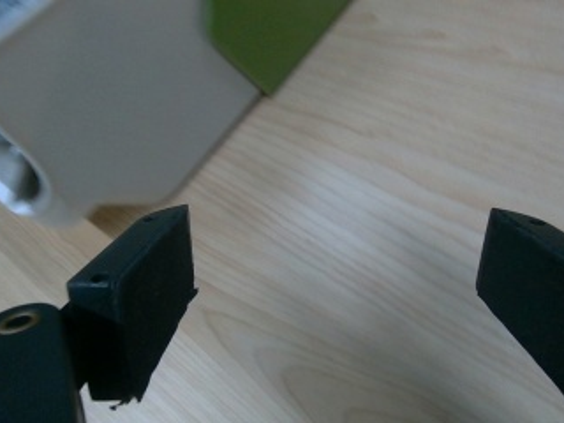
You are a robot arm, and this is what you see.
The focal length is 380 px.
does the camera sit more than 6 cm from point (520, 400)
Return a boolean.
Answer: True
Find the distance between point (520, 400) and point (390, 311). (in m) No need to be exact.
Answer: 0.06 m
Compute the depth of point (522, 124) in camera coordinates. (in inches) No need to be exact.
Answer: 8 in
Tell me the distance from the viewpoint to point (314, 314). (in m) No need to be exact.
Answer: 0.17 m
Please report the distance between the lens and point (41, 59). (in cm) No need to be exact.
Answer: 13 cm
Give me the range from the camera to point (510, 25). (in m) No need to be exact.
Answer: 0.24 m
